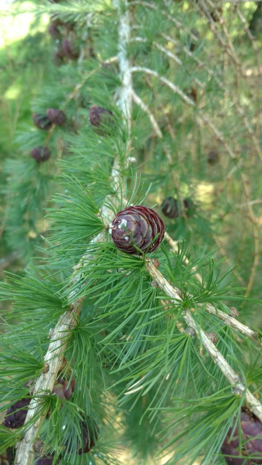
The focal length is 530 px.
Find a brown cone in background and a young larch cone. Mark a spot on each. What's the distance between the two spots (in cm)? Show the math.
Brown cone in background: at (101, 120), depth: about 39.8 cm
Young larch cone: at (137, 229), depth: about 26.2 cm
Offset across the image: about 8.8 cm
Depth offset = 39.8 - 26.2 = 13.6 cm
Straight-line distance = sqrt(offset across the image^2 + depth offset^2) = sqrt(8.8^2 + 13.6^2) = 16.2 cm
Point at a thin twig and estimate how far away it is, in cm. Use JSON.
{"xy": [148, 113], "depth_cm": 41.7}
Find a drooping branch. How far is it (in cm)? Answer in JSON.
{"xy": [210, 307], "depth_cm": 27.2}
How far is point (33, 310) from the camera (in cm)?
29.2
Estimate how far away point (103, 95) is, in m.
0.405
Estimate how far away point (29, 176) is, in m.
0.515
